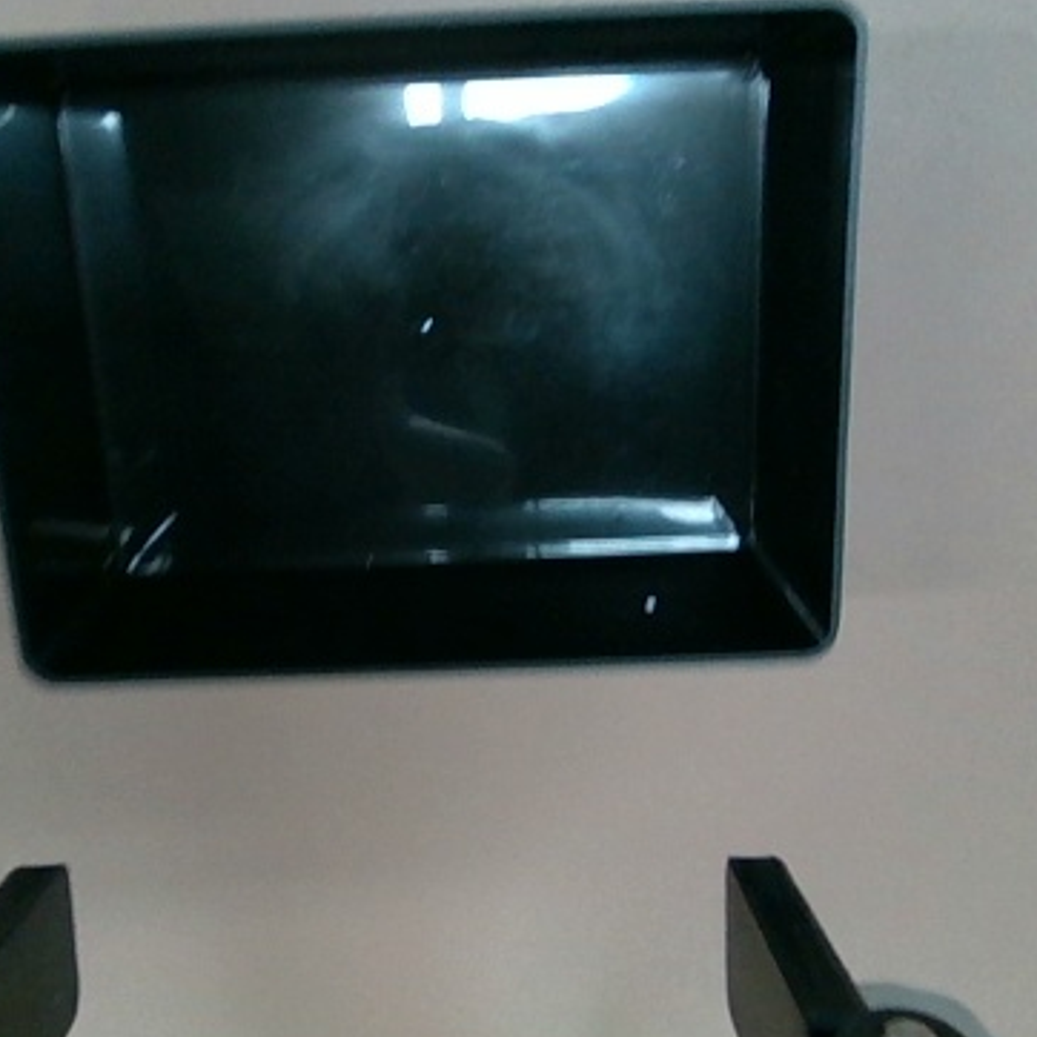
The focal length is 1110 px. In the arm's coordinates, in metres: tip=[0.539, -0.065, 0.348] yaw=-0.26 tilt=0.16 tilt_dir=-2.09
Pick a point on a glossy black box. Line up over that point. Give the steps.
Glossy black box: pixel (812, 330)
Spot straight below the gripper: (474, 398)
Gap right in the picture ≈ 0.135 m
Gap up in the picture ≈ 0.040 m
Picture right, in the arm's axes = (cos(yaw), sin(yaw)) = (cos(-0.26), sin(-0.26)) = (0.966, -0.257)
Picture up, in the arm's axes = (-sin(yaw), cos(yaw)) = (0.257, 0.966)
Move = gap right × picture right + gap up × picture up = 0.135 × (0.966, -0.257) + 0.040 × (0.257, 0.966) = (0.141, 0.004) m
Goal = tip + move = (0.539, -0.065) + (0.141, 0.004) = (0.680, -0.061) m
Length of the move = √(0.141² + 0.004²) = 0.141 m
Lined up to begin with (within 0.02 m)? 0.141 ≥ 0.02, so no
